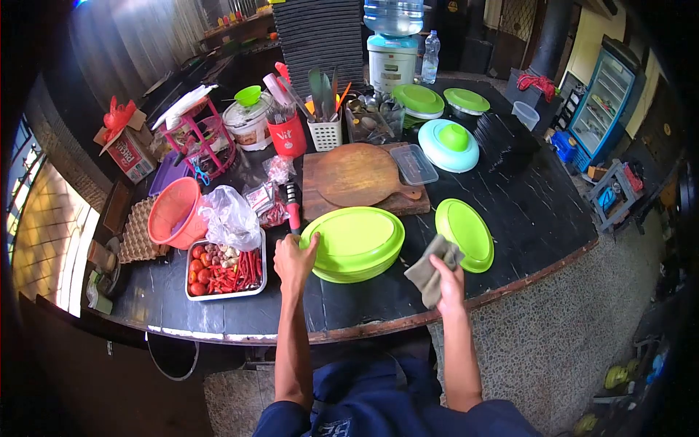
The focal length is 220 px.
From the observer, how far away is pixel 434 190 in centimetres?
69.0

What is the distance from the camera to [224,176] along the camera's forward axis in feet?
2.63

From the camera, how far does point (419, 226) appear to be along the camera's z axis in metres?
0.63

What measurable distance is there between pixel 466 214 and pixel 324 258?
1.395 feet

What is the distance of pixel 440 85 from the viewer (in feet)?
3.49

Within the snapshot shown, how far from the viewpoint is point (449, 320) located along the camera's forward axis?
1.273ft

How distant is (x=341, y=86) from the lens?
25.76 inches

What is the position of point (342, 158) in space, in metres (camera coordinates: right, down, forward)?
(-0.030, -0.191, 0.713)

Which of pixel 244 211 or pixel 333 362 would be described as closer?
pixel 333 362

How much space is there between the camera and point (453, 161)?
684mm

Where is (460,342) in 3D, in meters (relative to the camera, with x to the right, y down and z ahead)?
(0.223, 0.256, 0.365)

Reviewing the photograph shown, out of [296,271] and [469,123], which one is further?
[469,123]

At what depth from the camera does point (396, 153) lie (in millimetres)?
720

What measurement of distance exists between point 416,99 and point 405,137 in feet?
0.55

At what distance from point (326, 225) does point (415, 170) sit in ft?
1.17

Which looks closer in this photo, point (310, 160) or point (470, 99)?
point (310, 160)

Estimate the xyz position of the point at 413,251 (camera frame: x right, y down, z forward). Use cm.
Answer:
(17.2, 9.5, 59.5)

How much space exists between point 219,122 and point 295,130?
343 mm

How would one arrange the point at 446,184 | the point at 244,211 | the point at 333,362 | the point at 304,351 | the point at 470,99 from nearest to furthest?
the point at 304,351 < the point at 333,362 < the point at 244,211 < the point at 446,184 < the point at 470,99

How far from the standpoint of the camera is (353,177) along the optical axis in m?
0.67

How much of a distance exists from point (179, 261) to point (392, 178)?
0.78 metres

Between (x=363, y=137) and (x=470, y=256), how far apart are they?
535 millimetres

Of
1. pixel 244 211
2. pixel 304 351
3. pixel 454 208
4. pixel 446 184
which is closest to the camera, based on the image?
pixel 304 351
